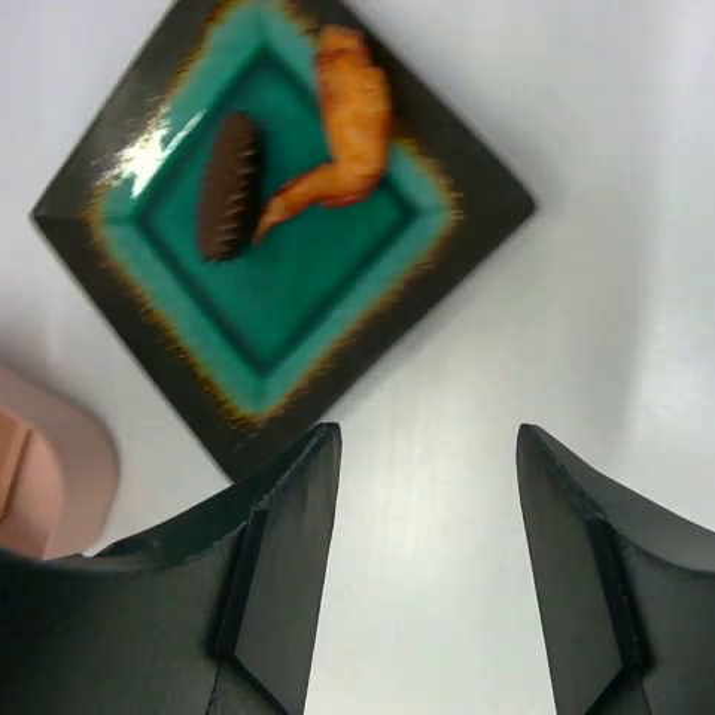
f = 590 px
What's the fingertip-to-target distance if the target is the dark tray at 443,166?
16 centimetres
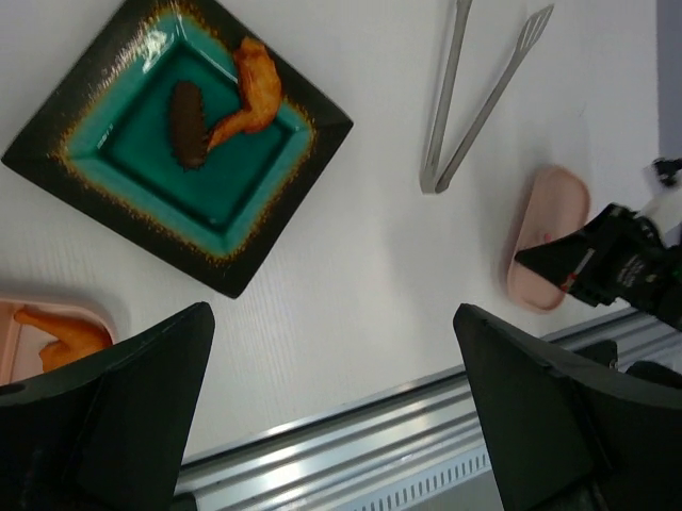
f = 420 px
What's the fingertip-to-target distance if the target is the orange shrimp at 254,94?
28 centimetres
